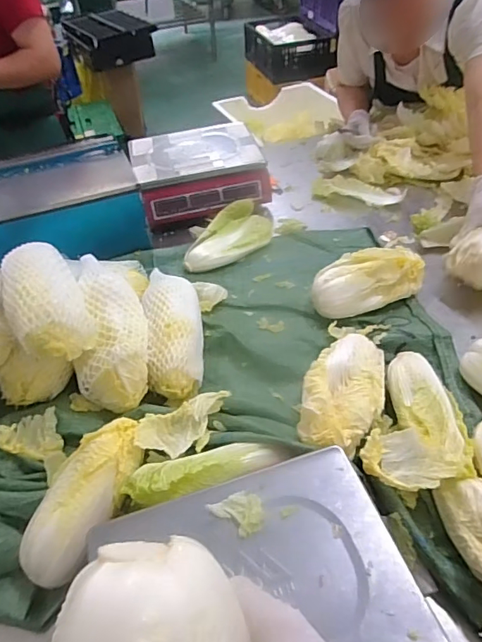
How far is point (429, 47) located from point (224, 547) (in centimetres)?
120.4

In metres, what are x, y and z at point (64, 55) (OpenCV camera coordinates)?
(-0.736, -1.108, 2.005)

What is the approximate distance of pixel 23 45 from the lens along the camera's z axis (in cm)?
120.8

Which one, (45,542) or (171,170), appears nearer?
(45,542)

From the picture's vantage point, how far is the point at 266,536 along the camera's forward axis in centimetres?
48.8

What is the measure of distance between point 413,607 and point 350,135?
110.7 cm

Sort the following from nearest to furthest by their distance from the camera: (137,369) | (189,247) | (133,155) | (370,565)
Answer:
(370,565)
(137,369)
(189,247)
(133,155)

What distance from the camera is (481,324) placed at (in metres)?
0.860

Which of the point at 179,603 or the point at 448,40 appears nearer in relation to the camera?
the point at 179,603

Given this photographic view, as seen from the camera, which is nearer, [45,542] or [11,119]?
[45,542]

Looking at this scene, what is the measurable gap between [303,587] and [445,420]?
280mm

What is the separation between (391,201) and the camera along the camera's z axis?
1.078 metres

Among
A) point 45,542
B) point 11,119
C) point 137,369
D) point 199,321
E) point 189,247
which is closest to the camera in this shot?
point 45,542

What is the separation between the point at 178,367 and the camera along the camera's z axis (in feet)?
2.263

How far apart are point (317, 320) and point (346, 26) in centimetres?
88.7

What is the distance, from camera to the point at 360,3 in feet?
3.930

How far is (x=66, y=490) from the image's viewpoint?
567 millimetres

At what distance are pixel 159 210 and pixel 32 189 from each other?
0.826ft

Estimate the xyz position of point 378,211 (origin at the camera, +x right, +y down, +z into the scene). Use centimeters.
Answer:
(30.9, -24.6, 107.7)

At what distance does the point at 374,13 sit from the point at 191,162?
0.620 metres

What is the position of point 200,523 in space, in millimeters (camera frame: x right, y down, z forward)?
(-41, 209, 495)

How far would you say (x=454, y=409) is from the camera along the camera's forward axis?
0.642 m

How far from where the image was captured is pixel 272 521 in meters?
0.495
